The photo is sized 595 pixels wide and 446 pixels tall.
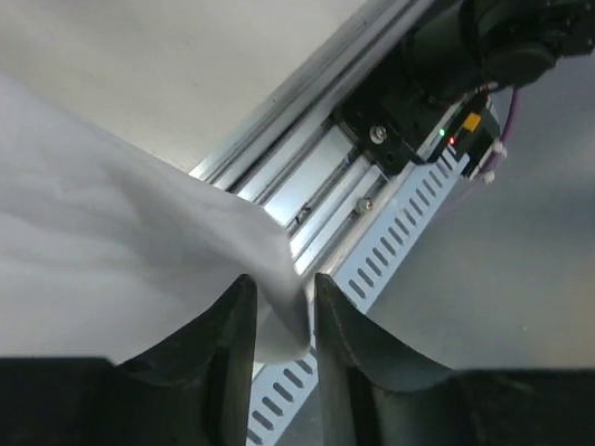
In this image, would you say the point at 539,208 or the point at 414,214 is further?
the point at 539,208

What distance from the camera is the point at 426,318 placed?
1.126 feet

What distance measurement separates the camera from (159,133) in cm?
26.0

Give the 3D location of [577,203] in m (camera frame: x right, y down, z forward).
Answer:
(0.285, -0.019, 0.452)

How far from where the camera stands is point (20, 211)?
21.8 centimetres

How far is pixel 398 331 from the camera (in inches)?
12.94

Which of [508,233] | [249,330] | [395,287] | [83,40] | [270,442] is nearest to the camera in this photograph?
[249,330]

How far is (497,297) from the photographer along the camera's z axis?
0.383 m

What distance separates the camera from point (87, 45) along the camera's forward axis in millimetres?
245

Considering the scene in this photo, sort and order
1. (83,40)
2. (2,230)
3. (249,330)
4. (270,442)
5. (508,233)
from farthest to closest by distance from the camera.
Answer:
1. (508,233)
2. (270,442)
3. (83,40)
4. (2,230)
5. (249,330)

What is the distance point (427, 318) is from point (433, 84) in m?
0.179

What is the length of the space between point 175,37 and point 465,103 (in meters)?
0.255

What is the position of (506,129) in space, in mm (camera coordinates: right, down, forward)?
(188, -85, 400)

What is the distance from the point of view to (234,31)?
29.0 centimetres

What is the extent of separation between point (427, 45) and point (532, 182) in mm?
184

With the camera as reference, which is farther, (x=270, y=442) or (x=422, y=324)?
(x=422, y=324)

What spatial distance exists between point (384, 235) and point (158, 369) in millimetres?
276

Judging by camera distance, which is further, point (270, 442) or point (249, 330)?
point (270, 442)

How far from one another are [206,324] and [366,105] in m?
0.264

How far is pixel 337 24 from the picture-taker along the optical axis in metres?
0.332

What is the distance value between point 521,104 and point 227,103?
29.9cm

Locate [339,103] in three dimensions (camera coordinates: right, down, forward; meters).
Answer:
(0.030, -0.087, 0.321)

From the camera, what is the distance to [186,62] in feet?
0.894
